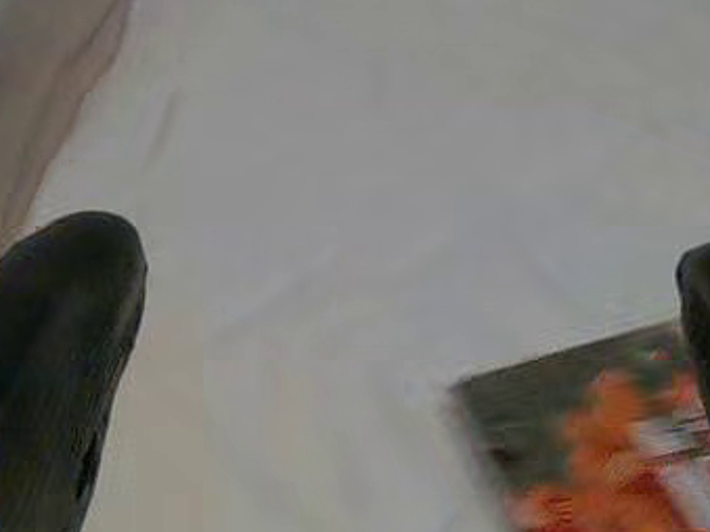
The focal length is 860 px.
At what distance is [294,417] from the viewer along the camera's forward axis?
330 mm

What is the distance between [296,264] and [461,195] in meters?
0.101

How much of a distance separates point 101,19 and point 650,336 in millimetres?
462

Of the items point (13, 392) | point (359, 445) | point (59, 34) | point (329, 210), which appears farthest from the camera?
point (59, 34)

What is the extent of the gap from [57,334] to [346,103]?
46.5cm

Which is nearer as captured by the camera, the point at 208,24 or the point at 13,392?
the point at 13,392

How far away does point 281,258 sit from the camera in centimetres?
40.7

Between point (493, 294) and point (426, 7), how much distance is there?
333 millimetres

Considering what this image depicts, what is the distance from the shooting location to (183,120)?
0.517 metres

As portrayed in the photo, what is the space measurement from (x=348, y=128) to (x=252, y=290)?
15.4 cm

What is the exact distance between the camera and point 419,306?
1.238ft

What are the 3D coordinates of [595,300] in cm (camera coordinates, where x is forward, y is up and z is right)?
(37.9, -1.5, 10.5)

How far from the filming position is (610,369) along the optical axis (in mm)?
326

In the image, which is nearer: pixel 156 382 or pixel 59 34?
pixel 156 382

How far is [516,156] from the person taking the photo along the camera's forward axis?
0.476 metres

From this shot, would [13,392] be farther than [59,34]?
No

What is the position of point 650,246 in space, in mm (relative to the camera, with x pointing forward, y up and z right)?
(409, 10, 140)

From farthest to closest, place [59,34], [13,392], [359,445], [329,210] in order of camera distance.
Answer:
[59,34], [329,210], [359,445], [13,392]

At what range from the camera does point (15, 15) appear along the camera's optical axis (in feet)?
1.699

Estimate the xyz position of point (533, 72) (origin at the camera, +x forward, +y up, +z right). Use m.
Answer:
(0.554, 0.127, 0.116)

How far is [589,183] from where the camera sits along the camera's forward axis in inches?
17.83

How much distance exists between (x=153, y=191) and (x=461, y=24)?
0.282 m

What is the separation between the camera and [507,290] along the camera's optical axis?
0.385 metres
